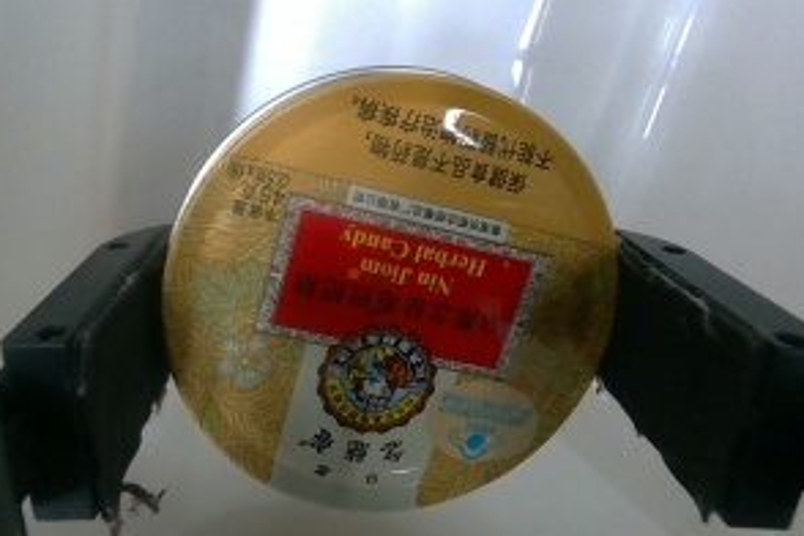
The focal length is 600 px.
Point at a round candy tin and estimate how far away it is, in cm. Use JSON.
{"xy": [392, 266], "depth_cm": 7.9}
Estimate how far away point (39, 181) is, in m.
0.175
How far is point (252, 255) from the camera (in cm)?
7.9
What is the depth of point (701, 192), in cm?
18.4
